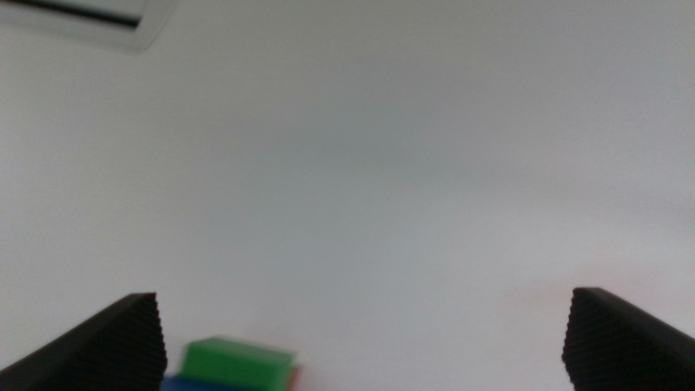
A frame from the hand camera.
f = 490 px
[request] From this vantage point, how far off is the spot at (527, 200)? Measure in inches.
[reply] About 14.6 inches.
[request] For this image, determine the depth of the spot at (460, 207). Measure in inches.
[reply] About 14.5 inches.
[request] Estimate the real-world distance between the spot at (238, 47) and the spot at (527, 200). Measure in inches.
[reply] About 10.0 inches.
